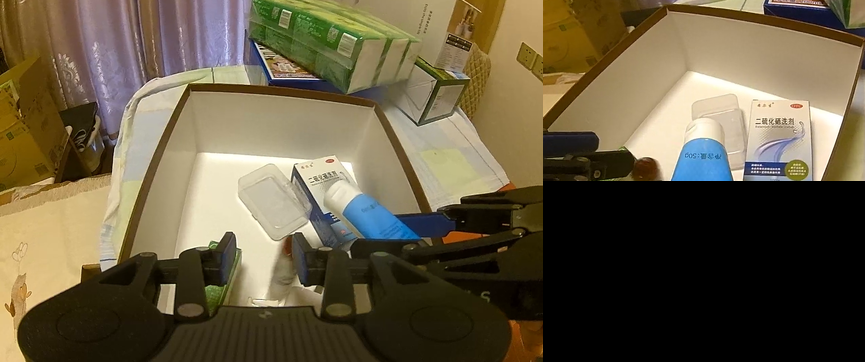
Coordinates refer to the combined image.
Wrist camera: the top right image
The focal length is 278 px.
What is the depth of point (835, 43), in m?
0.244
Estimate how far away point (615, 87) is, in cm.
31.6
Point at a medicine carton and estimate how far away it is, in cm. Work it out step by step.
Pixel: (779, 150)
Opposite edges: (747, 151), (812, 151)
Size in the image = 812 - 747 = 65 px
Physical size ≈ 6.4 cm
Depth = focal length × physical size / size in the image = 278 × 6.4 / 65 = 27.4 cm
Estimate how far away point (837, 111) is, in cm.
30.6
